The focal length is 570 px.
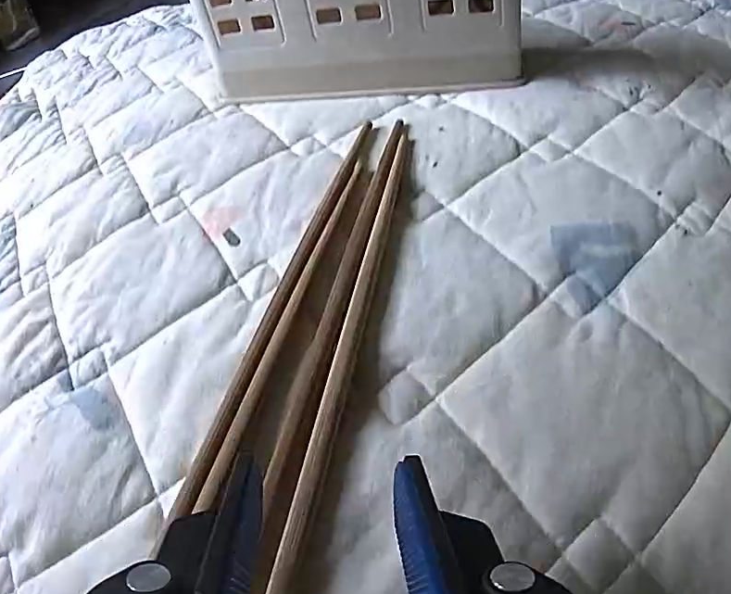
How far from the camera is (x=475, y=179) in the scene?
253 mm

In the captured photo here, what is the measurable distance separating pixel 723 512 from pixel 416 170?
0.635 feet

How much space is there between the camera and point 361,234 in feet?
0.756

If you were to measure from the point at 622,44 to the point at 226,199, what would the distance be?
11.29 inches

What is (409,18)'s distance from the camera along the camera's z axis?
28.4 centimetres

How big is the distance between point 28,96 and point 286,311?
0.428 meters

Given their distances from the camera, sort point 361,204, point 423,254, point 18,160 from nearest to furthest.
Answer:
point 423,254 → point 361,204 → point 18,160

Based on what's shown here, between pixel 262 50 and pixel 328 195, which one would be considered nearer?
pixel 328 195

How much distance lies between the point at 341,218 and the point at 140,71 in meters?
0.288

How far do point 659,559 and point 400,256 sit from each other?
145 millimetres

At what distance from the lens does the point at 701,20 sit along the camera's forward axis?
370mm

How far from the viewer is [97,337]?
216mm

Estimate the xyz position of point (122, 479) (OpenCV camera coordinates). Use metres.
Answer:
(-0.080, 0.060, 0.170)

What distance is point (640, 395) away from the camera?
16.8cm

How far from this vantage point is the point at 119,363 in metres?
0.205

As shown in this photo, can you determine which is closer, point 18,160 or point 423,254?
point 423,254

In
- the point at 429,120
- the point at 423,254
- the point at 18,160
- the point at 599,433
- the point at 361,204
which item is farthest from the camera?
the point at 18,160

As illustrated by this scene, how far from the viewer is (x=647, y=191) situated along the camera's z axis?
23.4 centimetres

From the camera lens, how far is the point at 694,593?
12.2 centimetres

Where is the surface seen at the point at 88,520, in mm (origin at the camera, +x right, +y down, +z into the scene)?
(-90, 72, 160)

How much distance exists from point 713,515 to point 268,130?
280mm

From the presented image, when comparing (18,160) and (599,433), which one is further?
(18,160)

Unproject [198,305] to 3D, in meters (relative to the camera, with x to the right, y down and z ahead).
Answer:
(-0.066, 0.003, 0.220)
